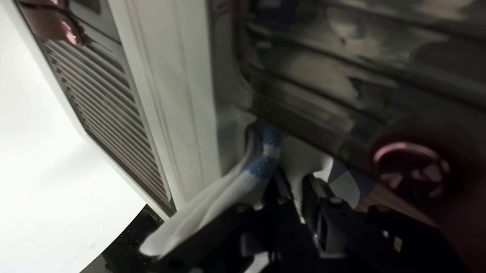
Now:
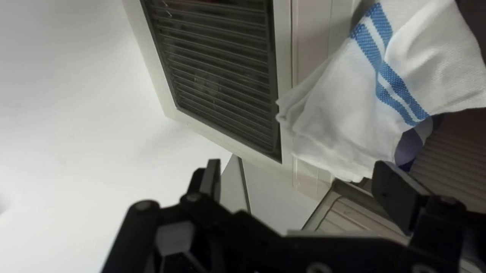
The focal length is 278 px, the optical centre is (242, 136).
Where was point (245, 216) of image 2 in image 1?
on the gripper
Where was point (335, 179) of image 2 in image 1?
hidden
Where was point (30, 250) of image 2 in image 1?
out of view
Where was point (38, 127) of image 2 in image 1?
out of view
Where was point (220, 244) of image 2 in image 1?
on the gripper
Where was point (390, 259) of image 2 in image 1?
on the gripper
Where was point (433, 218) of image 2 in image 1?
on the gripper
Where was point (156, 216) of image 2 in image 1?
on the gripper
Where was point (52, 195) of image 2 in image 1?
out of view
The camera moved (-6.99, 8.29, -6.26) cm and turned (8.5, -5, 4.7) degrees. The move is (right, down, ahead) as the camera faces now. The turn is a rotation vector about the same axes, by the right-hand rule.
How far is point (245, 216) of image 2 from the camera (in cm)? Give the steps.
Match in image 1: it moves with the camera, so can't triangulate
Estimated depth ≈ 9.6 cm
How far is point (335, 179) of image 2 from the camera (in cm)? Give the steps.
Match in image 1: hidden, so can't triangulate
Estimated depth ≈ 28.1 cm
